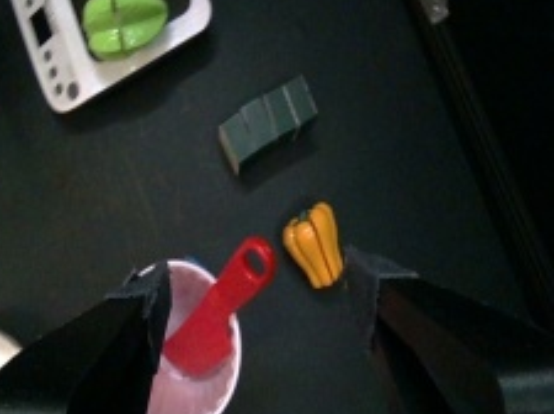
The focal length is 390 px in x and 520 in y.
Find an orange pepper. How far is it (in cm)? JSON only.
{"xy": [316, 242], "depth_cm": 36.7}
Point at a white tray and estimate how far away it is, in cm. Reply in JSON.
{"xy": [55, 70], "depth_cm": 39.5}
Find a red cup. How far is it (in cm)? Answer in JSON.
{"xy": [190, 407], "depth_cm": 31.5}
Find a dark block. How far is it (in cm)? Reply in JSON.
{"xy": [267, 124], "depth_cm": 38.7}
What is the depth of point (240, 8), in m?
0.441
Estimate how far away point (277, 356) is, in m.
0.401
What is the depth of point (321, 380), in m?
0.400
